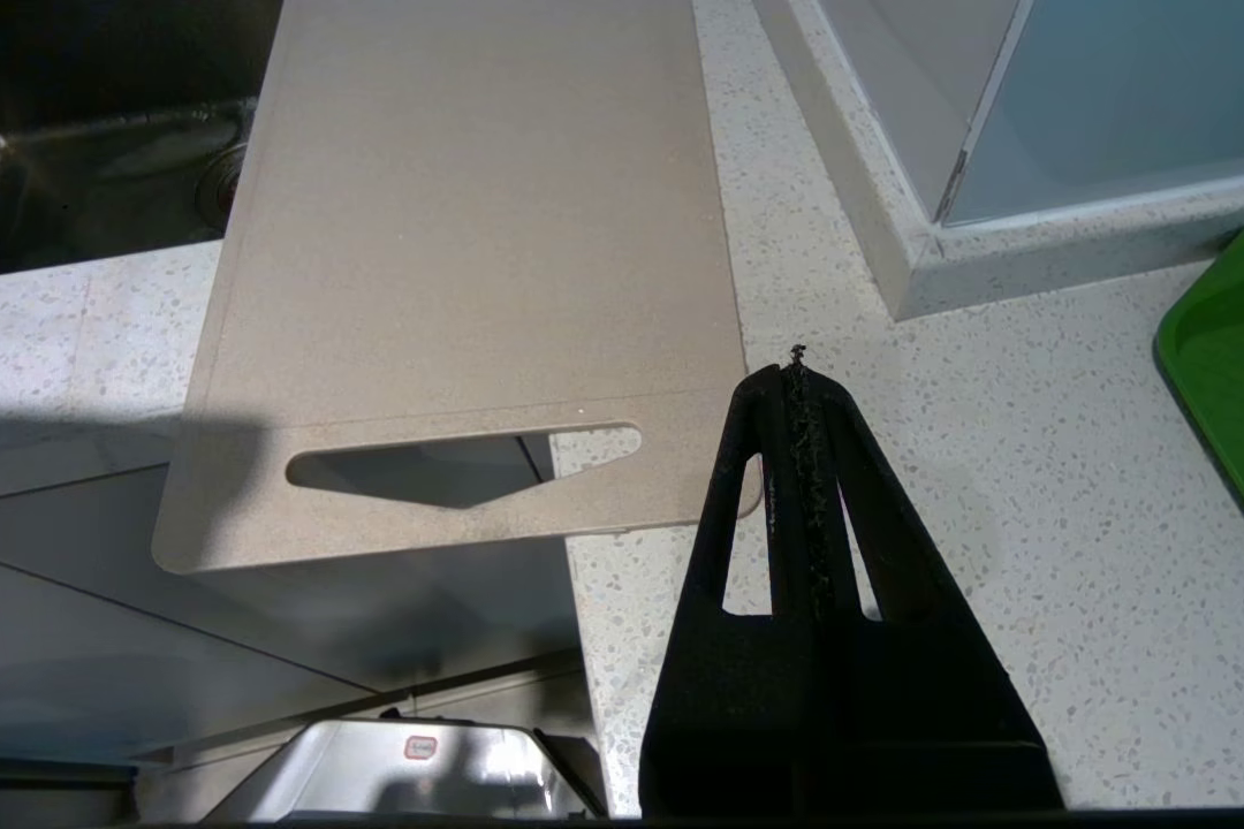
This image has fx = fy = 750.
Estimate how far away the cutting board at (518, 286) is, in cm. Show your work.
Physical size ≈ 25.0 cm
Endpoints: (213, 286), (732, 286)
Size in pixels = 732 - 213 = 519 px
Depth = focal length × physical size / size in pixels = 750 × 25.0 / 519 = 36.1 cm
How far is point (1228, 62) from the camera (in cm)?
27.6
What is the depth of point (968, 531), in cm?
31.1
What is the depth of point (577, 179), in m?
0.389
